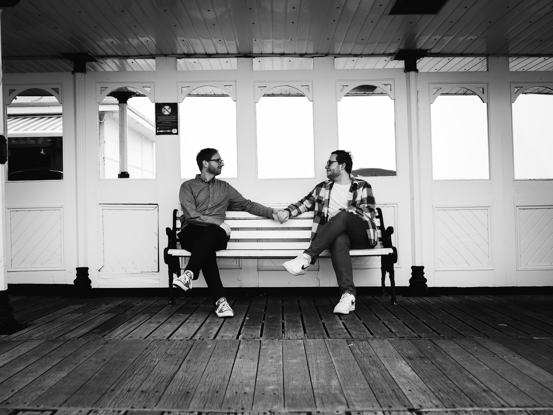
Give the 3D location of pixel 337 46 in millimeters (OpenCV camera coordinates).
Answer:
(671, -1780, 4595)

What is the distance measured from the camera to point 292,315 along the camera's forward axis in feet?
12.1

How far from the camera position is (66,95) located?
4.86 meters

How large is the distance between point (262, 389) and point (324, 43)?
3.68 metres

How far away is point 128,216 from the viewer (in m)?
4.81

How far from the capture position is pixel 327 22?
4.04m

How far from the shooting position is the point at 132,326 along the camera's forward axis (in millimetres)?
3322

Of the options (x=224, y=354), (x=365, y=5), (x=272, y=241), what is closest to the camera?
(x=224, y=354)

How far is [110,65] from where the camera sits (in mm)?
4997

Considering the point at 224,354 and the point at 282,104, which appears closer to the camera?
the point at 224,354

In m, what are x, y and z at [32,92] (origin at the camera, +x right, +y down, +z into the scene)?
(-2.95, -1.39, 4.99)

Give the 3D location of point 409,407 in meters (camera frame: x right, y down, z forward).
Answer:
(0.59, 0.89, 1.85)

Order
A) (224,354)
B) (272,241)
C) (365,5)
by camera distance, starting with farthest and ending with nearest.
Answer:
1. (272,241)
2. (365,5)
3. (224,354)

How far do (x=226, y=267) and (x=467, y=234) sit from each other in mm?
2813

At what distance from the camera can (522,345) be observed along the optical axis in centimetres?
275

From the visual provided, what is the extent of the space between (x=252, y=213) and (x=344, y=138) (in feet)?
4.61

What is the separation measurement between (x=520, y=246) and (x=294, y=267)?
2874mm

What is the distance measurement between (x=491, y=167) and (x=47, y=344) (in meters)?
4.76

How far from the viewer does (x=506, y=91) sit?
16.1 feet

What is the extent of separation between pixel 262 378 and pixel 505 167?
4.06m

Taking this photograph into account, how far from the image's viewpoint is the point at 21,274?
4.83 m

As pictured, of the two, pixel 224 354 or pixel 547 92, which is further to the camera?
pixel 547 92

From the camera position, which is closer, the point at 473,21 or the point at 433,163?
the point at 473,21
